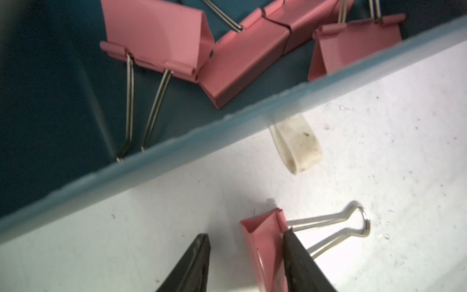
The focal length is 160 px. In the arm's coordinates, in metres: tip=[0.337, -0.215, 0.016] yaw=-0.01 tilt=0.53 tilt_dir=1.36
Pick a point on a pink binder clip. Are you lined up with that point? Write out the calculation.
Pink binder clip: at (302, 15)
Where the gripper would land: (241, 239)
Error right in the image: about 0.028 m
Error up in the image: about 0.112 m
Image right, in the arm's axes = (cos(yaw), sin(yaw)) = (cos(-0.01), sin(-0.01)) = (1.000, -0.010)
Image up, in the arm's axes = (-sin(yaw), cos(yaw)) = (0.010, 1.000)
Move = error right * image right + error up * image up = 0.028 * (1.000, -0.010) + 0.112 * (0.010, 1.000) = (0.029, 0.112) m
Target = tip + move = (0.337, -0.215) + (0.029, 0.112) = (0.366, -0.103) m
Length of the move = sqrt(0.029^2 + 0.112^2) = 0.116 m
Lined up (within 0.02 m)? 0.116 >= 0.02, so no
